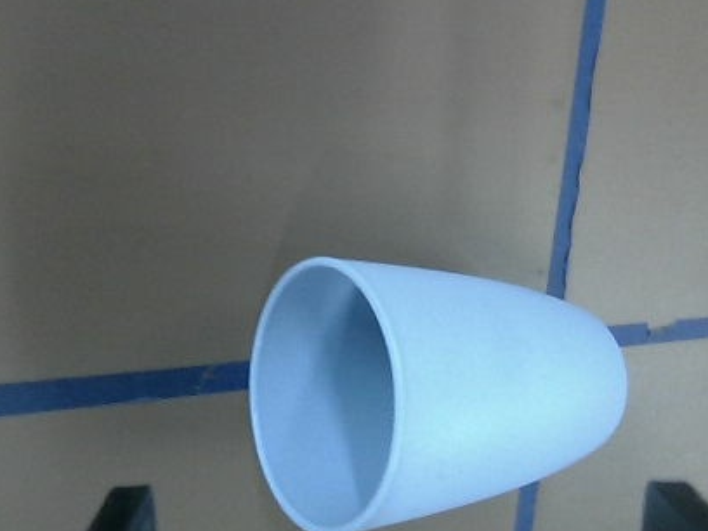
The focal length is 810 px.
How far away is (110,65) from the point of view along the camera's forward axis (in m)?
0.224

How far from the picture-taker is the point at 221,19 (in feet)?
0.776

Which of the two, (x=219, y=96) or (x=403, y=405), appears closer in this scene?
(x=403, y=405)

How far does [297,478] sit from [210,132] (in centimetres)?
10.4

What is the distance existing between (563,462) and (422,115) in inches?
4.74

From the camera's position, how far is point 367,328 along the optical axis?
0.256 m

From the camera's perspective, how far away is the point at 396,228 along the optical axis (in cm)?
27.7

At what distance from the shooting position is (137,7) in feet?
0.739

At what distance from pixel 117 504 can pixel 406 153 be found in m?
0.170

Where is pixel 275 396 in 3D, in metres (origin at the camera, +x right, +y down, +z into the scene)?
(-0.024, 0.040, 0.245)

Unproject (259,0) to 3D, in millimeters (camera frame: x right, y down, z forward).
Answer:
(-28, -77, 241)

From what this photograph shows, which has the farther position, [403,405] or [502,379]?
[502,379]

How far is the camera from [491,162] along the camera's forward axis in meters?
0.291

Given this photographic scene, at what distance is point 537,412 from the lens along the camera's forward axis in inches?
8.79

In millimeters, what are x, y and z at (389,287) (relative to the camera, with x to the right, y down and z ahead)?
(9, 6, 208)

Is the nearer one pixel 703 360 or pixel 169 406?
pixel 169 406

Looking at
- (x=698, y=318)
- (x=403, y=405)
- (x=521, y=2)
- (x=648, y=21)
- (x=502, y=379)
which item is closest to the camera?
(x=403, y=405)

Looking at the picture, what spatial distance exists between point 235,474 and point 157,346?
0.175ft

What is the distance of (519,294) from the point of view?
0.246m

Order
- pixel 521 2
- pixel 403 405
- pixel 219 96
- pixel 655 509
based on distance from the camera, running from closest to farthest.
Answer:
pixel 655 509 → pixel 403 405 → pixel 219 96 → pixel 521 2

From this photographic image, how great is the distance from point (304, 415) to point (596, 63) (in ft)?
0.555

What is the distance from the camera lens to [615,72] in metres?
0.310

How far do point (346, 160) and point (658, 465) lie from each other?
0.705 feet
